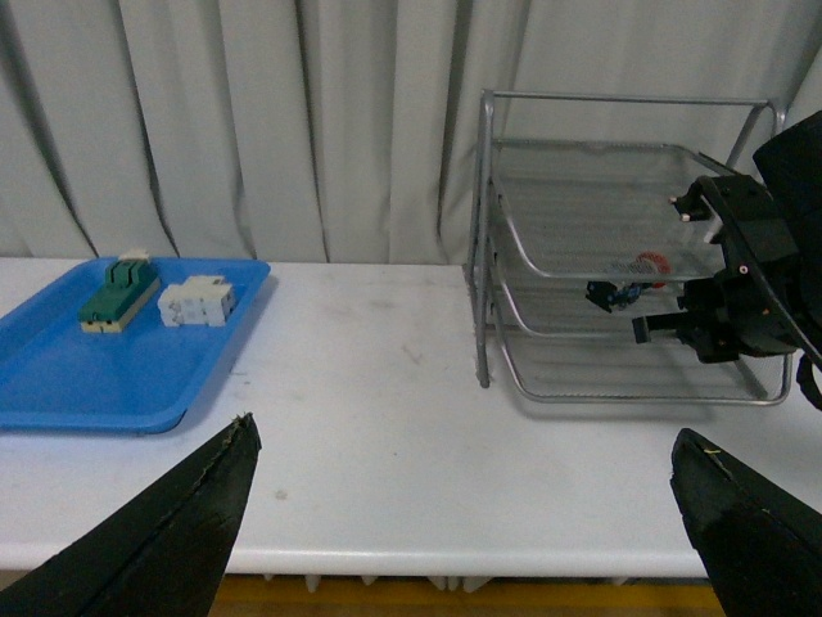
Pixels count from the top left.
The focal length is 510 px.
position of the white breaker wrt camera, x right, y down, z forward, units inches?
(-9.9, -0.6, 23.6)
